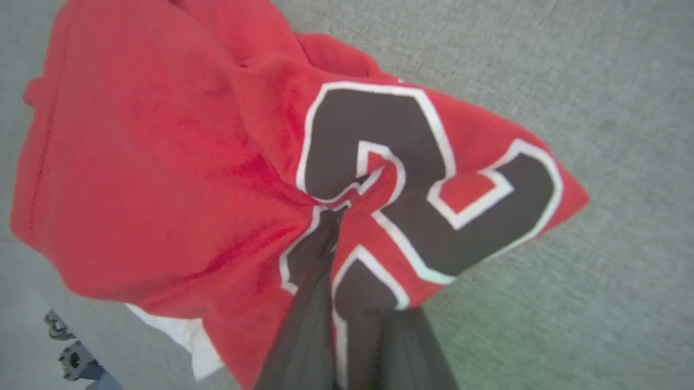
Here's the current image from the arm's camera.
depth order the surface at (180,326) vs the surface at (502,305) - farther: the surface at (180,326)
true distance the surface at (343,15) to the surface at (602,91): 4.0 in
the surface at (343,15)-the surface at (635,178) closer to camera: the surface at (635,178)
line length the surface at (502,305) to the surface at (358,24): 4.7 in
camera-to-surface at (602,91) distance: 3.6 in
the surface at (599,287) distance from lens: 3.4 in
